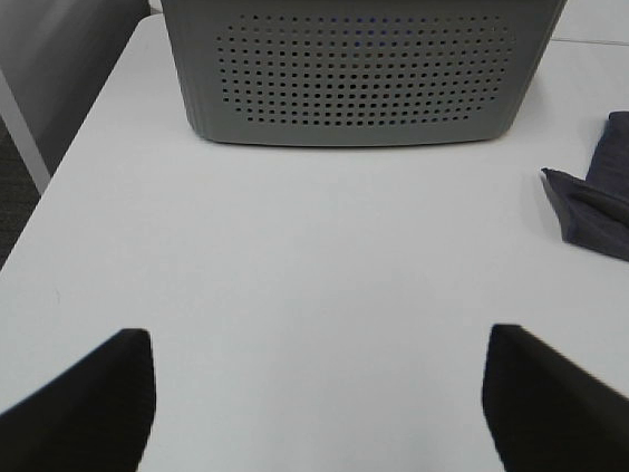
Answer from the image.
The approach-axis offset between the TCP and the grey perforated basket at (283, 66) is 382 millimeters.
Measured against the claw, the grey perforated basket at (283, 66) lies left.
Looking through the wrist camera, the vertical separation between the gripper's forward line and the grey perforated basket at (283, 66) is 29 millimeters up.
